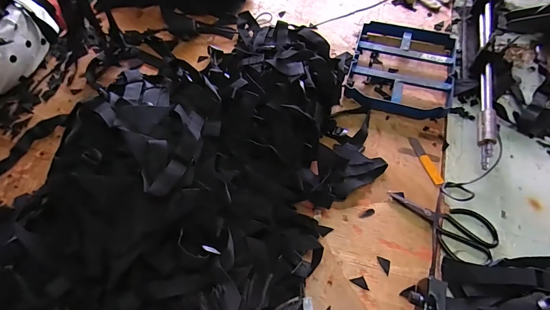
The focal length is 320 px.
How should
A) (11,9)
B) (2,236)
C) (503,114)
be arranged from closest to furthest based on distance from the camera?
(2,236) < (503,114) < (11,9)

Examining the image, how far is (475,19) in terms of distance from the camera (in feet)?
2.593

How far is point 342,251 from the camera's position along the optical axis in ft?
1.835

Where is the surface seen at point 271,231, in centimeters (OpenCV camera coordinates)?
(-0.5, 11.8, 50.1)

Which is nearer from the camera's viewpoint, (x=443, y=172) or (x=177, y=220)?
(x=177, y=220)

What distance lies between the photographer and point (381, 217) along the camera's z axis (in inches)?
23.10

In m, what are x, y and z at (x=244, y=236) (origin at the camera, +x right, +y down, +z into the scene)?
(-0.045, 0.123, 0.488)

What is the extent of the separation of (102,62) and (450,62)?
2.707ft

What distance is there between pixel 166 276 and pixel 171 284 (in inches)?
0.68

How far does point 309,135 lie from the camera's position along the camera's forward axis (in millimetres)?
546

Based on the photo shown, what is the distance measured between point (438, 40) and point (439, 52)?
0.034 metres

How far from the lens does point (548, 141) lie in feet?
2.101

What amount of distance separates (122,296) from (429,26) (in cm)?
89.8

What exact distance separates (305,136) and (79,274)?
40.7 centimetres

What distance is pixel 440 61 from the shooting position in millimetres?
728

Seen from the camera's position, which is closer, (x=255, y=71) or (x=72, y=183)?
(x=72, y=183)

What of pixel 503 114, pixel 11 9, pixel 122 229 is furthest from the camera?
pixel 11 9

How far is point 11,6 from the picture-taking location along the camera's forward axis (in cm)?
74.0

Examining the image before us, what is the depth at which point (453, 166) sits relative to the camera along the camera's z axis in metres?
0.624

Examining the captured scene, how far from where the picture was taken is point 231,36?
0.847 meters

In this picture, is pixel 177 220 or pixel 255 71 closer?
pixel 177 220

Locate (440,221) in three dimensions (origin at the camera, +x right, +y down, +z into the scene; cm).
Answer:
(29.1, 11.7, 57.2)

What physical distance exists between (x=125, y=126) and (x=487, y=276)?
23.30 inches
